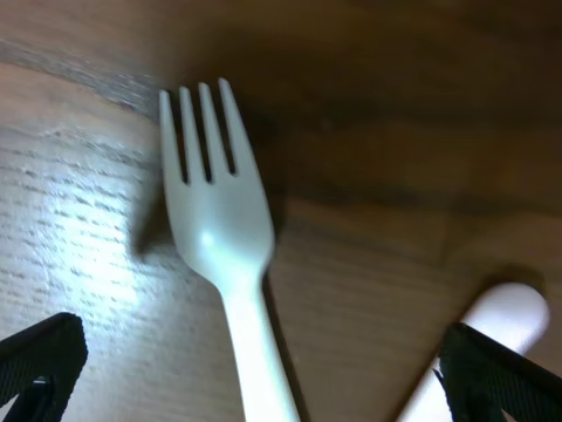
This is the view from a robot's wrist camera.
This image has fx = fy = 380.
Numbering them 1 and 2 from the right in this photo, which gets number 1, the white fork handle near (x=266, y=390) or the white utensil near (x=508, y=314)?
The white utensil.
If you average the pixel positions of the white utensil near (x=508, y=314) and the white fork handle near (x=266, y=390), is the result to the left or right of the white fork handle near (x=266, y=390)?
Right.
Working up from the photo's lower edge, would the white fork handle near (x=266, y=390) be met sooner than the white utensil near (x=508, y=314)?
Yes.
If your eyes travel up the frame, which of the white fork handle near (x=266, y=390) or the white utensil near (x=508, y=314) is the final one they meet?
The white utensil.
